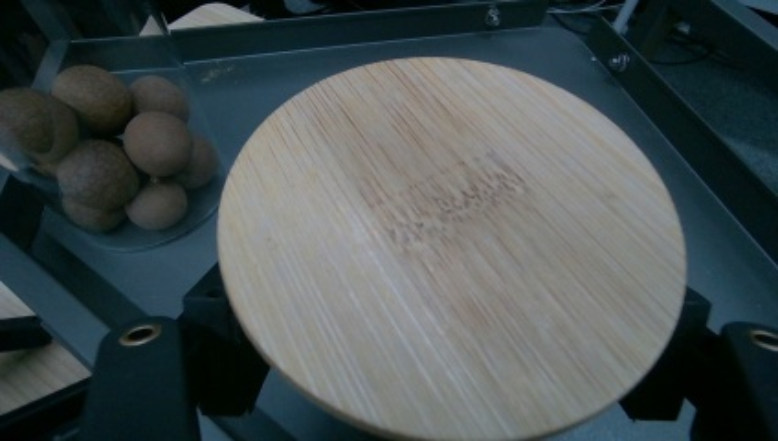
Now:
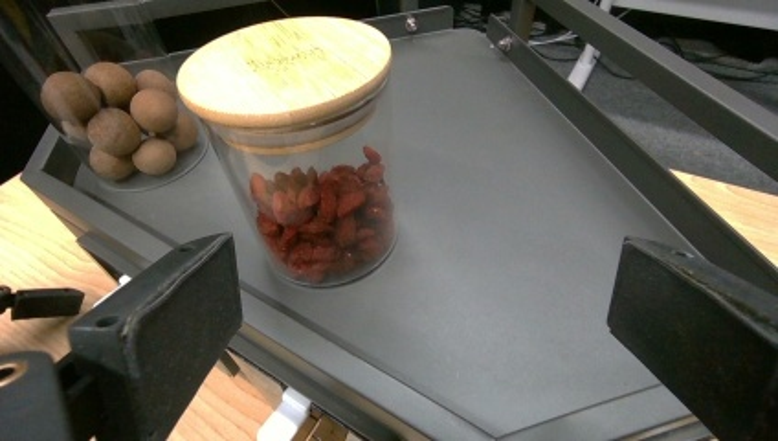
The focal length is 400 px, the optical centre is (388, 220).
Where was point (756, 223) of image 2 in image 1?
out of view
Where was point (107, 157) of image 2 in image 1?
[88, 209]
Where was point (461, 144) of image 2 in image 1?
hidden
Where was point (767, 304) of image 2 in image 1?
on the gripper
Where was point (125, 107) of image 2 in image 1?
[116, 139]
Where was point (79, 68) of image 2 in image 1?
[42, 92]
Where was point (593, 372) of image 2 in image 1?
out of view
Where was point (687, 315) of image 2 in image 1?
on the gripper
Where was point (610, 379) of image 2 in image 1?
out of view
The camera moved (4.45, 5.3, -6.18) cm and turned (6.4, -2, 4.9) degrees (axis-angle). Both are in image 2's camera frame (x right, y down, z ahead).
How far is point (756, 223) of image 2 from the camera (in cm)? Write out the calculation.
Match in image 1: out of view, so can't triangulate
Depth by eye ~ 33.4 cm
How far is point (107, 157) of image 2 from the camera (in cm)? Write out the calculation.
Match in image 1: (88, 209)
Lens distortion: small
Corrected for the turn = (88, 209) rotated by (-6.4, 2, -4.9) degrees = (109, 278)
Disparity in y = 278 - 157 = 121 px
Pixels from centre = 278 - 220 = 58 px
Depth = (focal length * move down - pixels from centre * move ahead) / disparity = (400 * 5.3 - 58 * (-6.18)) / 121 = (2120 - (-358.44)) / 121 = 2478.44 / 121 = 20.5 cm
